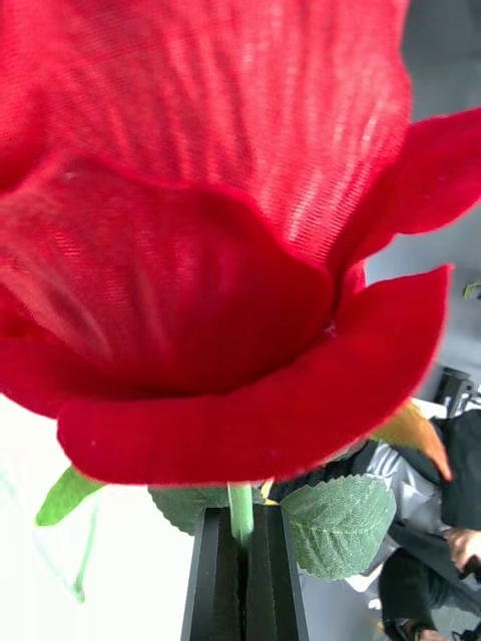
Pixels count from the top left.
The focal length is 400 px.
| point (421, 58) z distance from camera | 1.858 m |
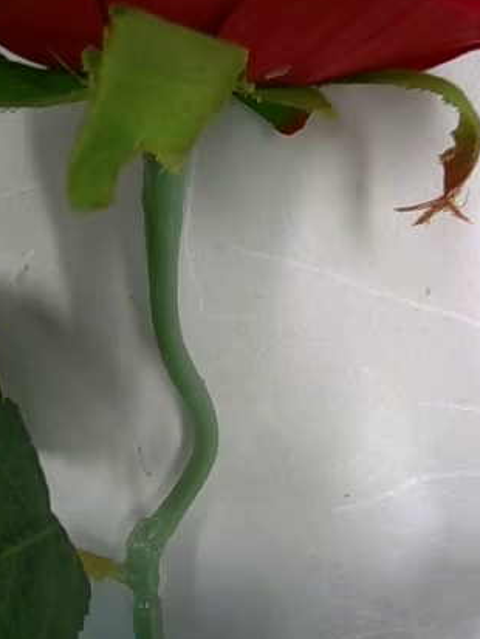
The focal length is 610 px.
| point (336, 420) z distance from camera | 0.110 m |
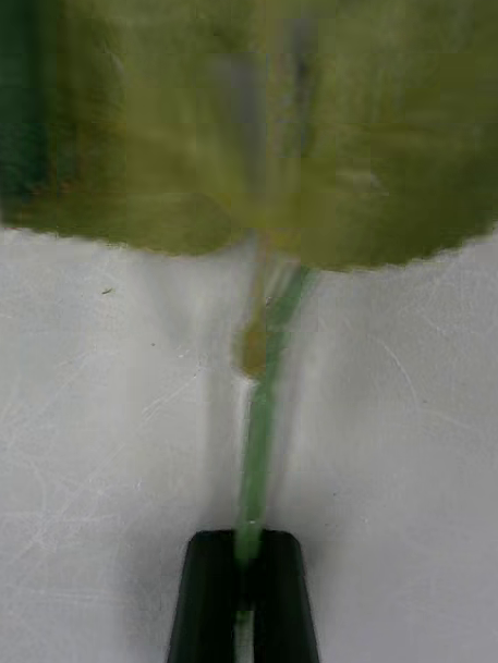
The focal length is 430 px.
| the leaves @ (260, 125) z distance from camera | 0.072 m |
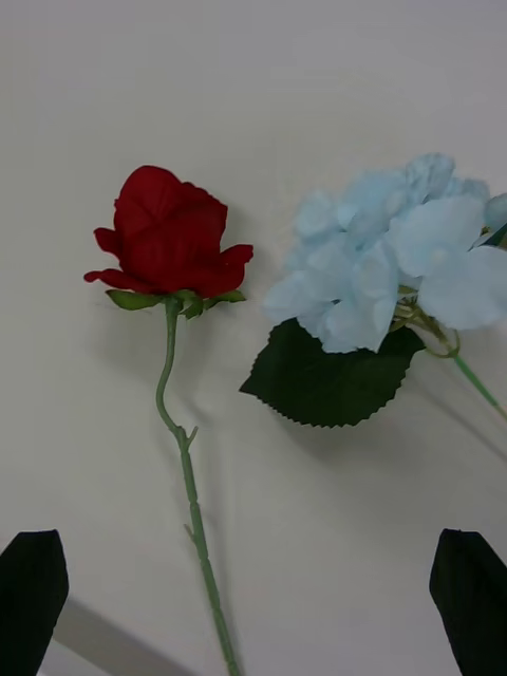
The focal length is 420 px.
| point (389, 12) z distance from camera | 0.325 m |
